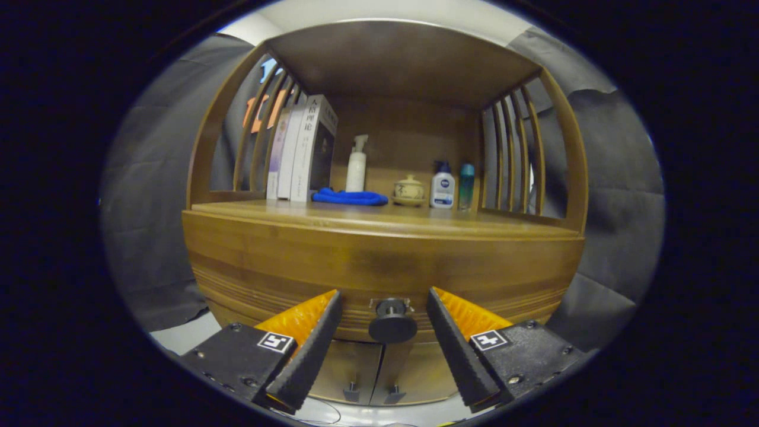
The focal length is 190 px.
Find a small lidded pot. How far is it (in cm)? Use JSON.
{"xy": [409, 191], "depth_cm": 52.5}
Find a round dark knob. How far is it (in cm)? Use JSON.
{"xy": [392, 323], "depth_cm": 11.7}
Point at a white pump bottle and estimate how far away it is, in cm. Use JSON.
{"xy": [356, 166], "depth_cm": 52.4}
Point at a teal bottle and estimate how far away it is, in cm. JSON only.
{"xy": [466, 185], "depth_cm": 56.4}
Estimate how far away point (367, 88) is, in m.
0.441
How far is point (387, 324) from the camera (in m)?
0.117
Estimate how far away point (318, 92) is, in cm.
45.1
